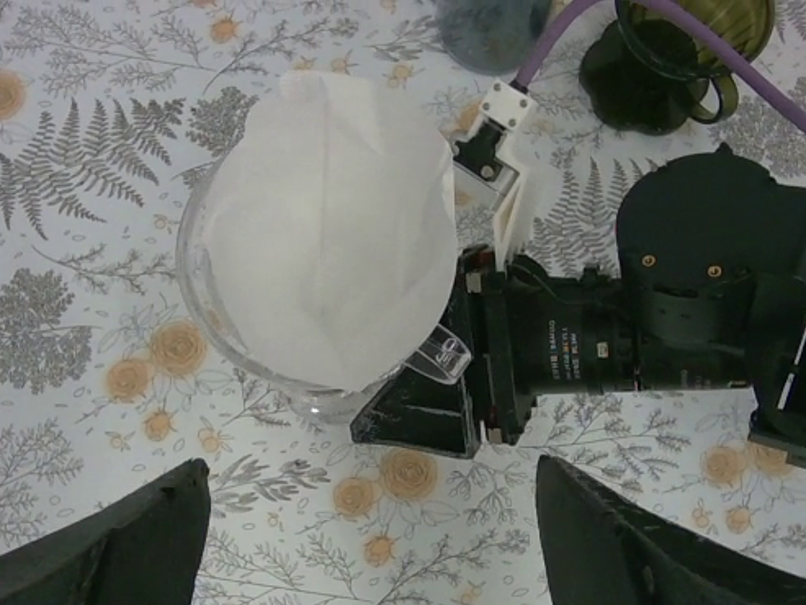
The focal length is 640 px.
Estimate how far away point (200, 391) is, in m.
0.443
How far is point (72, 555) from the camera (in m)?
0.089
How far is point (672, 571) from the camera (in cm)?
8.4
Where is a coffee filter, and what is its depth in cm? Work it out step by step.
Pixel: (322, 228)
Endpoints: (240, 365), (419, 107)
Apparent size = sqrt((419 - 240)^2 + (365 - 107)^2) = 314 px
True size: about 11.5 cm
Depth = focal length * true size / apparent size = 640 * 11.5 / 314 = 23.4 cm
